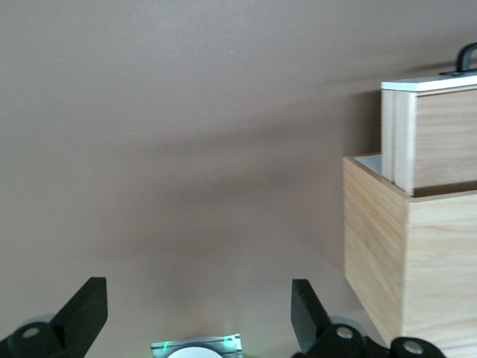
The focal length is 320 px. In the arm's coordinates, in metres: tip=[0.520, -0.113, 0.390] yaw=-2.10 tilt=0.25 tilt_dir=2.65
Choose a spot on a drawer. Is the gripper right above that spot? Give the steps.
Drawer: at (436, 139)
Spot straight below the gripper: (210, 127)
Offset right in the image ≈ 0.299 m
Offset up in the image ≈ 0.006 m, ignoring height (the point only appears below the landing spot because of the viewpoint)
Image right, in the arm's axes = (cos(yaw), sin(yaw)) = (cos(-2.10), sin(-2.10)) = (-0.505, -0.863)
Image up, in the arm's axes = (-sin(yaw), cos(yaw)) = (0.863, -0.505)
Move = offset right · image right + offset up · image up = 0.299 · (-0.505, -0.863) + 0.006 · (0.863, -0.505) = (-0.146, -0.261) m
New position = tip + move = (0.520, -0.113) + (-0.146, -0.261) = (0.374, -0.374) m
Distance to move = √((-0.146)² + (-0.261)²) = 0.299 m
Lined up (within 0.02 m)? 0.299 ≥ 0.02, so no
